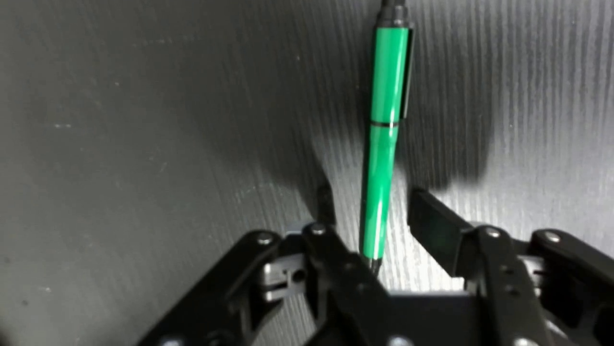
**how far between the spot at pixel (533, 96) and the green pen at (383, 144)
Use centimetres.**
6.3 centimetres

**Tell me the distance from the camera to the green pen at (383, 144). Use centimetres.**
14.3 centimetres

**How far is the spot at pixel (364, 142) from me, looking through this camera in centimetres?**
15.1 centimetres

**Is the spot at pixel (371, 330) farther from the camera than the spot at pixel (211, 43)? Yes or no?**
no

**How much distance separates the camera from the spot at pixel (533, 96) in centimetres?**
14.2 centimetres

